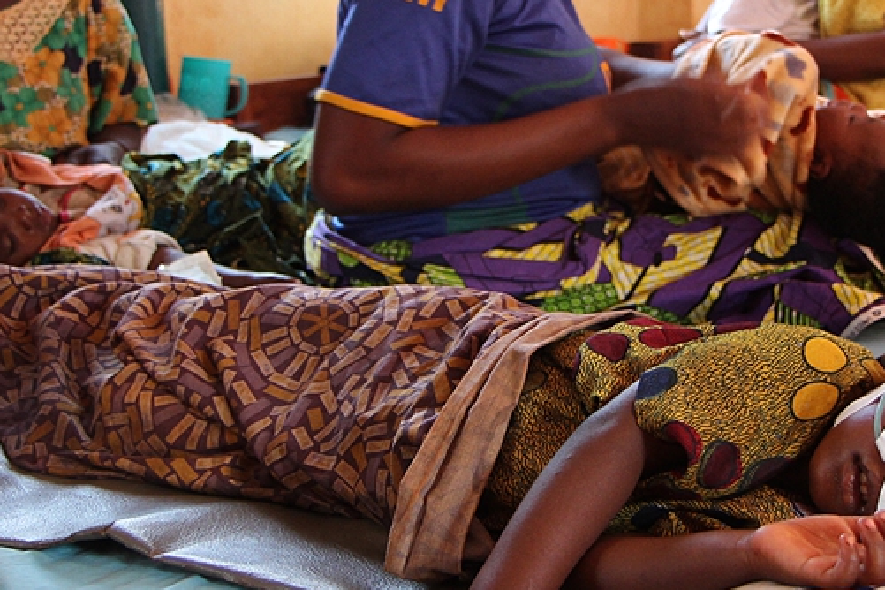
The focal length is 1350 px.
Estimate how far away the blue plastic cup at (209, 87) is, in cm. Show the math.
Edges: (178, 88), (249, 88)
Real size ~ 18.5 cm
Apparent size = 249 - 178 = 71 px
Depth = focal length * real size / apparent size = 1350 * 18.5 / 71 = 351.8 cm
